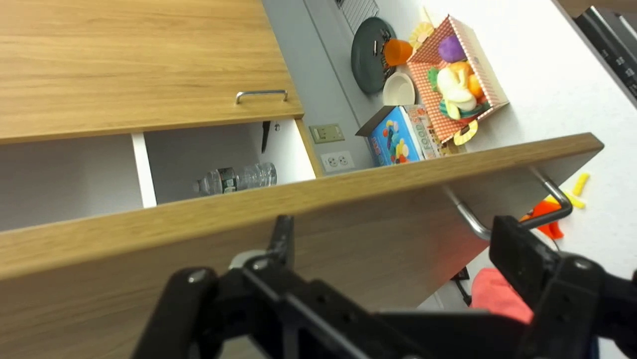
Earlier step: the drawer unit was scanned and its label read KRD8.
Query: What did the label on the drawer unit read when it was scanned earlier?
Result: The label on the drawer unit read KRD8.
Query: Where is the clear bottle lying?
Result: The clear bottle is lying inside an open drawer.
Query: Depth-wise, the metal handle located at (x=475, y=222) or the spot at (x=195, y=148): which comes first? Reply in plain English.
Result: The metal handle located at (x=475, y=222), I think.
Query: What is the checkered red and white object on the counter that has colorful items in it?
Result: It is a basket holding what look like toy foods.
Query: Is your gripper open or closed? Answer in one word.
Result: Open
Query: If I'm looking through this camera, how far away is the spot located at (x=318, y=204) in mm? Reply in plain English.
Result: The camera is 180 millimetres from the spot located at (x=318, y=204).
